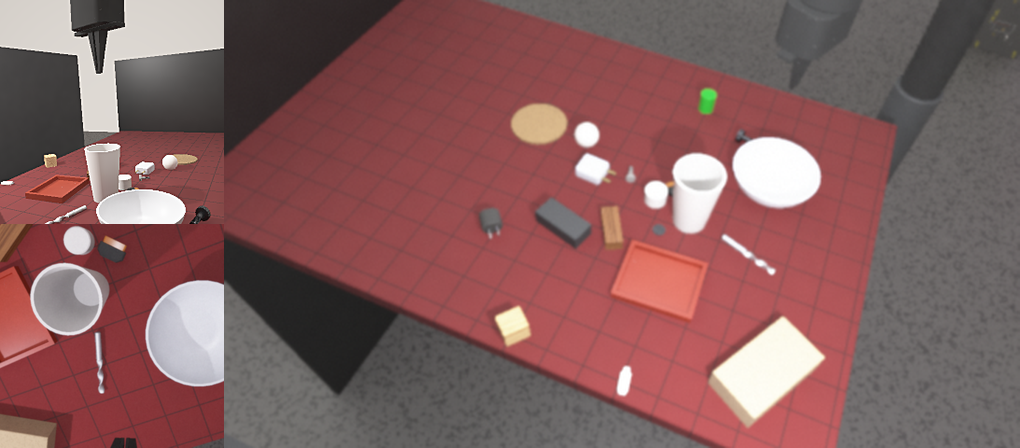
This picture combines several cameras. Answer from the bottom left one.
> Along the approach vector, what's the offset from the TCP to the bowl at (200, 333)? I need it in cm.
25.0
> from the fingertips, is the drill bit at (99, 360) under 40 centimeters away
yes
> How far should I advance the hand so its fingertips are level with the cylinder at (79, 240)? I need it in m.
0.233
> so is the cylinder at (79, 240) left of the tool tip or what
yes
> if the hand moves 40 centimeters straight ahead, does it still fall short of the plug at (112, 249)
no
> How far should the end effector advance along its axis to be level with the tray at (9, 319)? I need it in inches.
10.3
